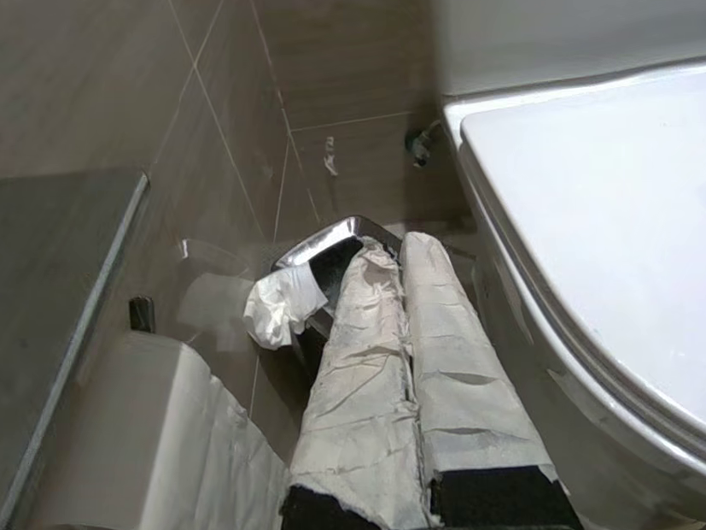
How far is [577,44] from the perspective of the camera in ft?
2.26

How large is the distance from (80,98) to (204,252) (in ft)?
0.74

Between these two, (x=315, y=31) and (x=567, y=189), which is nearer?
(x=567, y=189)

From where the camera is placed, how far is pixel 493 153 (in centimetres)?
61.3

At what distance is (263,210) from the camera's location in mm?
833

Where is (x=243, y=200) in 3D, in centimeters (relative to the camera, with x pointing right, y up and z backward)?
(-14.6, 8.6, -74.0)

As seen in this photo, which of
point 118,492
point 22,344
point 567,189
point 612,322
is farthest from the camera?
point 567,189

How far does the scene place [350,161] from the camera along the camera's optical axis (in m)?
1.15

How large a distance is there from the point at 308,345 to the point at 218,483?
1.444ft

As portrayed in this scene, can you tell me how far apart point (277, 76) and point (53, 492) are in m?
0.90

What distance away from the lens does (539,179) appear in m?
0.57

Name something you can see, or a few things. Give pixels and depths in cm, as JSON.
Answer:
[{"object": "toilet bowl", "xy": [650, 254], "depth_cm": 47.9}, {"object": "steel bin", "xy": [326, 250], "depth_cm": 82.0}]

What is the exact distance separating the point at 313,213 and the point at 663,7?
2.489 feet

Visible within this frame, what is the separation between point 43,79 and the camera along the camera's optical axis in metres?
0.34

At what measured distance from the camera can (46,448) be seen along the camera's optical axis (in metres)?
0.16

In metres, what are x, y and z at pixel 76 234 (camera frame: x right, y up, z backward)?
(-0.111, 0.012, -0.219)

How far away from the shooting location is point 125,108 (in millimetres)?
442

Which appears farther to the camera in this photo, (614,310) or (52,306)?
(614,310)
